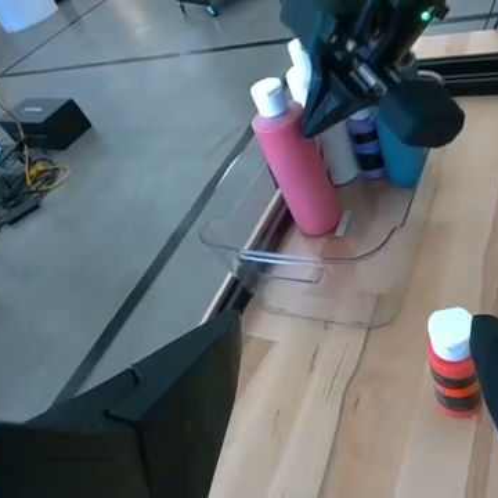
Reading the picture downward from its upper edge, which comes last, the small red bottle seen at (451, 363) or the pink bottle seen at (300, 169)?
The small red bottle.

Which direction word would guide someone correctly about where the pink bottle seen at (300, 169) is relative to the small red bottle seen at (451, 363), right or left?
Left.

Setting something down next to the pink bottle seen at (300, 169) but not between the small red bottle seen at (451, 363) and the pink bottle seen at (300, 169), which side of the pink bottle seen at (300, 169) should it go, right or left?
Left.

